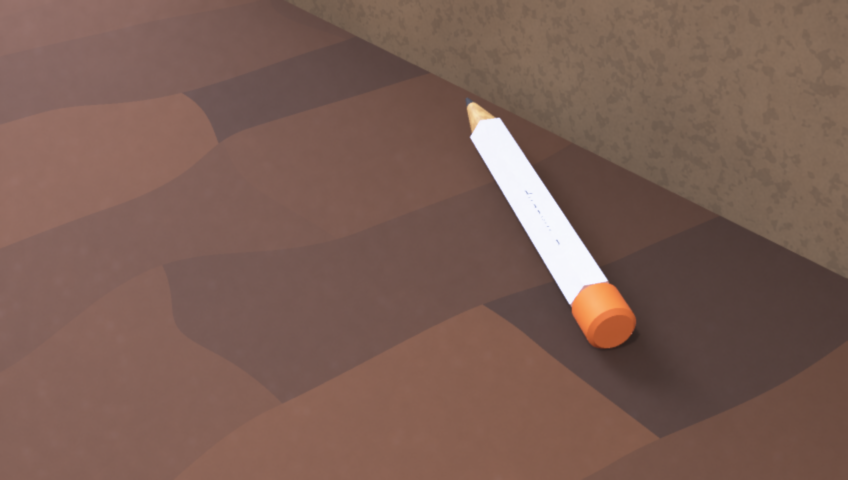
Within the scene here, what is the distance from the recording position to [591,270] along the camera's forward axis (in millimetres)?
208

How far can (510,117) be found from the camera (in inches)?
11.08

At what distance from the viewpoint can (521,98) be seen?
27.8cm

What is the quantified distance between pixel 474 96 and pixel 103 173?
0.353 feet

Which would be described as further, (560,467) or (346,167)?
(346,167)

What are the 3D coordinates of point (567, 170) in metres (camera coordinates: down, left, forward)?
(-0.018, -0.038, 0.258)

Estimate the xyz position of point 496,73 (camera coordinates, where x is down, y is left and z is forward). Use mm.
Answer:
(-48, -21, 282)

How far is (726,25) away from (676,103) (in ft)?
0.08

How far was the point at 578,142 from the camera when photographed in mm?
268

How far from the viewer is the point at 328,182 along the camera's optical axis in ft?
0.84

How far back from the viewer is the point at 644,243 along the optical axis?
23.2 cm

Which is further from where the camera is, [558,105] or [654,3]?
[558,105]

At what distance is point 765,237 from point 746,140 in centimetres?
2.4

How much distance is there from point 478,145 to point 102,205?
0.10m

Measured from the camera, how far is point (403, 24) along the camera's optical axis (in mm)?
305

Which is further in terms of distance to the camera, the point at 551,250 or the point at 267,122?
the point at 267,122

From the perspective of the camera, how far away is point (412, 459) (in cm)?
17.9
